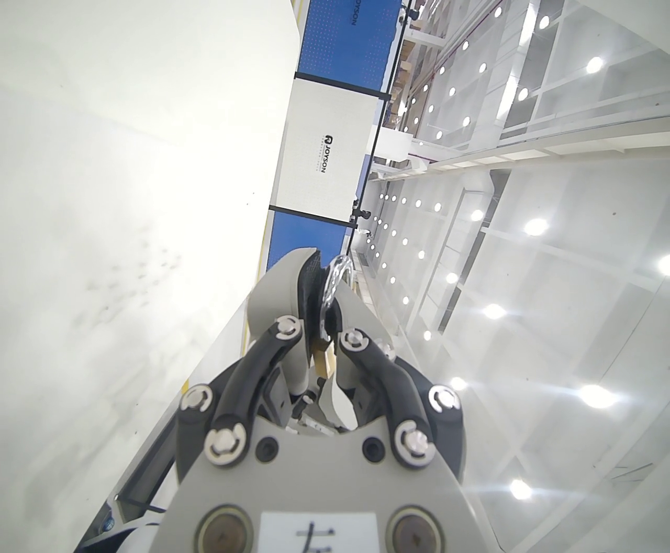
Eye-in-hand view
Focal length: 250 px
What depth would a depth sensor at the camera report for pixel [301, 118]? 291 centimetres
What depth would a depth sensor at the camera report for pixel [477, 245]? 847 centimetres
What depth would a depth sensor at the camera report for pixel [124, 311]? 20 centimetres
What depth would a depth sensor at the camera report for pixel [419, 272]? 965 centimetres
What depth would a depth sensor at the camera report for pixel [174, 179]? 22 centimetres
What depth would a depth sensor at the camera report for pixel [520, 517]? 559 centimetres
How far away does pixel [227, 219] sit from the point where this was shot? 38 centimetres
